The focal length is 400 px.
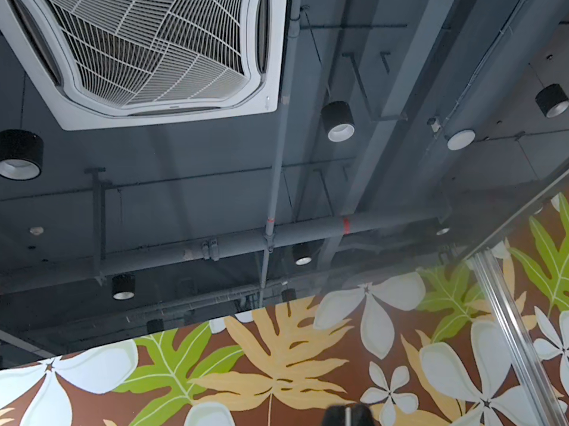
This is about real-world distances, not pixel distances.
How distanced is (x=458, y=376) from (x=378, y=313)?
17.3 cm

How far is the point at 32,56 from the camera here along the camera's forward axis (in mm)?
1521

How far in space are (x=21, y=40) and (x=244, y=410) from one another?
1.418 metres

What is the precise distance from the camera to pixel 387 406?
65.5 centimetres

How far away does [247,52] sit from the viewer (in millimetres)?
1672

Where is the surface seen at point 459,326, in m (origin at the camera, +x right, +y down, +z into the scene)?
(0.332, 0.200, 0.720)

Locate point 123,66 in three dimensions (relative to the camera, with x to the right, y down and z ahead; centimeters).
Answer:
(-59.6, -52.2, 161.6)

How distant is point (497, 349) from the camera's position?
0.708 meters

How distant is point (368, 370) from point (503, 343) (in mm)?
273

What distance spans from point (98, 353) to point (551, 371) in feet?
2.419

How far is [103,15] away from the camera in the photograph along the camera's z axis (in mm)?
1436

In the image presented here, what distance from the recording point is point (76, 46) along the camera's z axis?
151.2 cm

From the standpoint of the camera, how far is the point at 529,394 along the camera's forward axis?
0.671 meters

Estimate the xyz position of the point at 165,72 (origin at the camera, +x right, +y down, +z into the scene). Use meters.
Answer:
(-0.459, -0.526, 1.675)

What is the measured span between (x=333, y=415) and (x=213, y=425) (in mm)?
604

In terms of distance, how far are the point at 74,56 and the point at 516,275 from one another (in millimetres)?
1571

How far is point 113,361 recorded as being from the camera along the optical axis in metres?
0.656

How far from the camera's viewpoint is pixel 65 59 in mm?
1547
